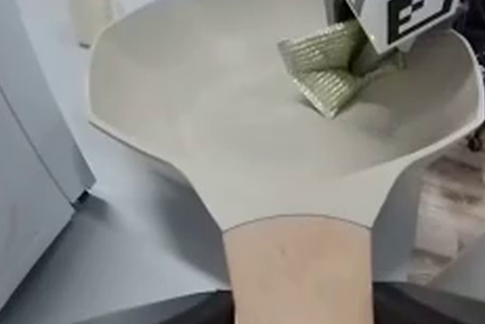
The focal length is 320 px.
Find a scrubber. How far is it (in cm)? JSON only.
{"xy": [328, 62], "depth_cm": 30.4}
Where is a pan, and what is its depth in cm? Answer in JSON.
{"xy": [198, 85], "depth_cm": 32.6}
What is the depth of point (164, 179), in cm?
23.3
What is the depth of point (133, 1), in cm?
52.7
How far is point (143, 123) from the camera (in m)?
0.26
